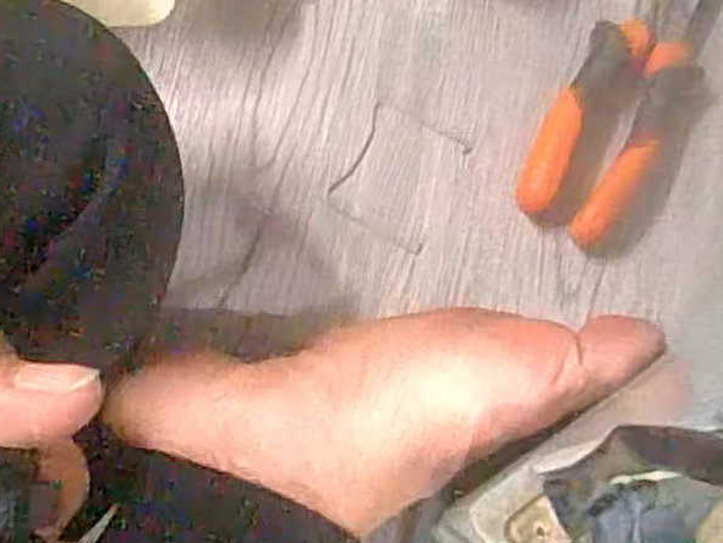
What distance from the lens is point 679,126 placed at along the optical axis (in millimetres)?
444

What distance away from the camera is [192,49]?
46.1cm

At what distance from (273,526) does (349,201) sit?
6.81 inches

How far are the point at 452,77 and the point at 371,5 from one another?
5.9 centimetres

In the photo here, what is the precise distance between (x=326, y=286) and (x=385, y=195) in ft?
0.190

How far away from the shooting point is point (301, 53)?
454mm

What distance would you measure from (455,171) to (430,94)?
1.77 inches

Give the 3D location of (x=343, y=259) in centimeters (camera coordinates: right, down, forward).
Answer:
(-1.0, -0.6, 42.1)

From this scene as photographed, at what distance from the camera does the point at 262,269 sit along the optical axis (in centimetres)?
41.5

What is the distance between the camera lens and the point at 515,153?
17.50 inches

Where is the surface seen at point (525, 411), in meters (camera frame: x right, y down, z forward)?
(0.062, 0.053, 0.333)

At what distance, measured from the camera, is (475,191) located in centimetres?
43.8

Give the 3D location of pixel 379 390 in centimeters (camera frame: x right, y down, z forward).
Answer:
(0.7, 4.6, 33.4)

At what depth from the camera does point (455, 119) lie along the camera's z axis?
45.0cm

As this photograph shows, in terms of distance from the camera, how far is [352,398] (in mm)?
334

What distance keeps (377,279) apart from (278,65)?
12.8 centimetres

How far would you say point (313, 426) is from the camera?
330 mm

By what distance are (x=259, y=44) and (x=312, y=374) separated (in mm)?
204
